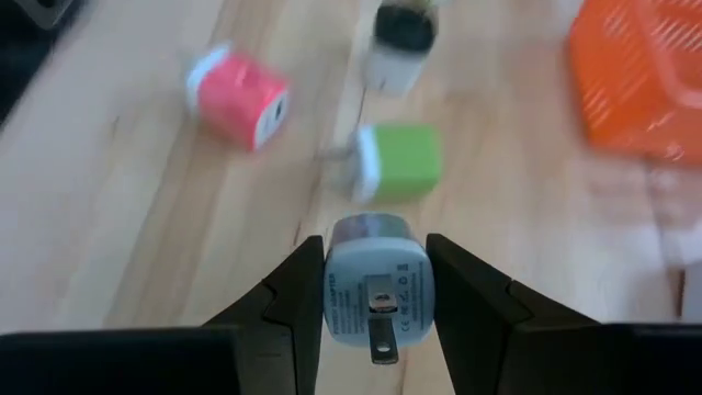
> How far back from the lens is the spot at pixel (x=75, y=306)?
5.5 inches
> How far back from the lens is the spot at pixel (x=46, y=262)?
5.7 inches
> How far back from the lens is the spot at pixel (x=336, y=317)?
3.9 inches
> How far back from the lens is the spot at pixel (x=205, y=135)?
6.7 inches
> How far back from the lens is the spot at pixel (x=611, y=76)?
7.5 inches
